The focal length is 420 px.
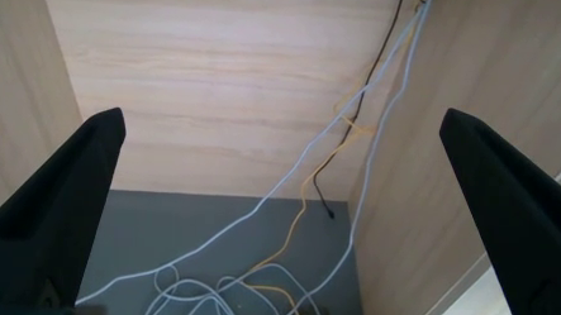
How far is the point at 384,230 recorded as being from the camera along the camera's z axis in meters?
1.074

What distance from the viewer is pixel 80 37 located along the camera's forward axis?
921 mm

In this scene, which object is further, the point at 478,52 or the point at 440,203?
the point at 440,203

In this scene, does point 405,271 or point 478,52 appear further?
point 405,271

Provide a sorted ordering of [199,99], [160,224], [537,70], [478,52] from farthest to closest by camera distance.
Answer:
1. [160,224]
2. [199,99]
3. [478,52]
4. [537,70]

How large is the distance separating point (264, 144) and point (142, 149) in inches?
13.96

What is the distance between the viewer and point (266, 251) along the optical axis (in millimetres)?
1267

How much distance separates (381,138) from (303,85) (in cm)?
24.4

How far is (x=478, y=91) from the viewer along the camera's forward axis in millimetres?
701

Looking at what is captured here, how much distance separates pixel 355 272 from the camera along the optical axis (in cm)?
126.2

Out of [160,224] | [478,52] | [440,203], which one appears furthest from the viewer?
[160,224]

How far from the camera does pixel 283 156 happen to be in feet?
4.055

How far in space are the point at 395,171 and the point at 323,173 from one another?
30.9 centimetres

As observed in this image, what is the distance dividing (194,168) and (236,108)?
286mm

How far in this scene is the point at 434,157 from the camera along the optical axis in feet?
2.721

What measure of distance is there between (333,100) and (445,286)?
1.663 ft

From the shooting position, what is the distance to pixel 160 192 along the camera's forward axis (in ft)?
4.435

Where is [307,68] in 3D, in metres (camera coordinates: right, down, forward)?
(0.064, -0.212, 1.010)

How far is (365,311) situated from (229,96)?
2.256 ft

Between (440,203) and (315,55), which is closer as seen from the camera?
(440,203)

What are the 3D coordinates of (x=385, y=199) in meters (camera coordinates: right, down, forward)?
(0.260, 0.103, 1.069)

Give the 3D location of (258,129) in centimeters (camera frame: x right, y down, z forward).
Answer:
(-5.8, -7.6, 115.4)

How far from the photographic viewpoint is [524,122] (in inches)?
23.28
